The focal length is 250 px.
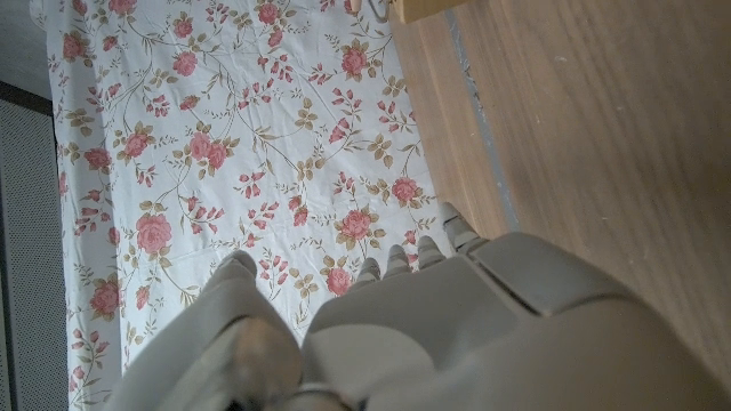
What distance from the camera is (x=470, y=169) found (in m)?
0.303

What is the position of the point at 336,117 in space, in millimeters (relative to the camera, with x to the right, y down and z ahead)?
(-52, -190, 553)

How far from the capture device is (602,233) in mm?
140

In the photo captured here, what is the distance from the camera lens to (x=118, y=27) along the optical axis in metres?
0.656

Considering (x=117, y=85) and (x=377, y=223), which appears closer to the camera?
(x=377, y=223)

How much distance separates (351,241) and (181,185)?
1.326 feet

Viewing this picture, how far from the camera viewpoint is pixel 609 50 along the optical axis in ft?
0.374

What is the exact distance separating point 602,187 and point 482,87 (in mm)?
133

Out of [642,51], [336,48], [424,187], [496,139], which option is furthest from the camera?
[336,48]

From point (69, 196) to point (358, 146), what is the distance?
0.674 metres

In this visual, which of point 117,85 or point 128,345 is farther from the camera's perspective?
point 117,85

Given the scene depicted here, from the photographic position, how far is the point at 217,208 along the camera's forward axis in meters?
0.555

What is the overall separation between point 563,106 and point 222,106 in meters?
0.646

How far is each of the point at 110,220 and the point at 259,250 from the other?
1.300 feet

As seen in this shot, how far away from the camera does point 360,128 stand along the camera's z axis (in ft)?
1.785

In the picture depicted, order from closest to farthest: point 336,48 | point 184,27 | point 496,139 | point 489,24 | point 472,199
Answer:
point 489,24
point 496,139
point 472,199
point 336,48
point 184,27

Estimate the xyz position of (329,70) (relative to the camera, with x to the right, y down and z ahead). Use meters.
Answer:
(-0.069, -0.292, 0.569)

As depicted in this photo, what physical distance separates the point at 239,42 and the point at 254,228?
41.6 cm

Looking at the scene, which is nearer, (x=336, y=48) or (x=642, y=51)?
(x=642, y=51)

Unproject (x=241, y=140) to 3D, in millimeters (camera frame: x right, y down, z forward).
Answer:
(-267, -147, 572)

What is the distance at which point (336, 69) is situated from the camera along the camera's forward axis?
56.7cm

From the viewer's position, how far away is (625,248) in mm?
129

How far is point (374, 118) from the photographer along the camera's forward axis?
1.783 feet
